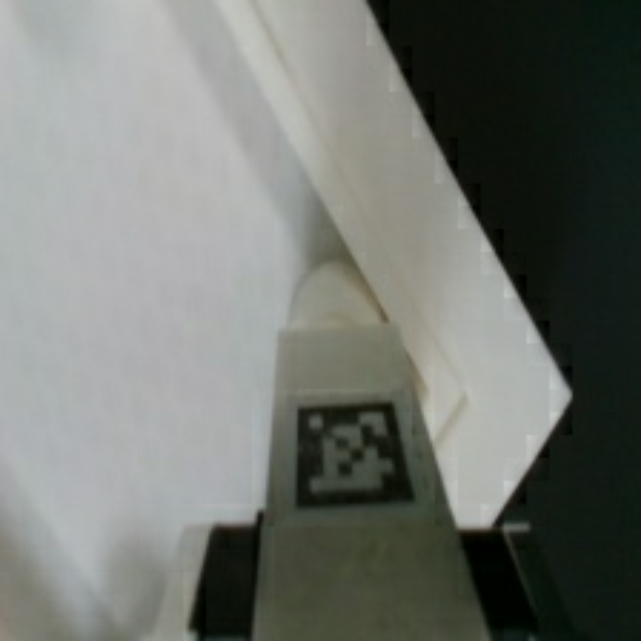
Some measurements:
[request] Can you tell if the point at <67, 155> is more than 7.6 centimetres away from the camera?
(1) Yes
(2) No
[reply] 1
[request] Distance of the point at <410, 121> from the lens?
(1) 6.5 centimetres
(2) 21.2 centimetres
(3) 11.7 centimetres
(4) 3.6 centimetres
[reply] 3
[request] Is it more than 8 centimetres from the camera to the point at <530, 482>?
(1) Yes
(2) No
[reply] 1
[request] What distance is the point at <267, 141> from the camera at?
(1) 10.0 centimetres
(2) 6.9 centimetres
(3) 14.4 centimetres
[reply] 3
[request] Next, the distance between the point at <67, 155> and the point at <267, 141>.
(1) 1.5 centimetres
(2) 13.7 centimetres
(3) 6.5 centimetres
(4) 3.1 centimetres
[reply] 3
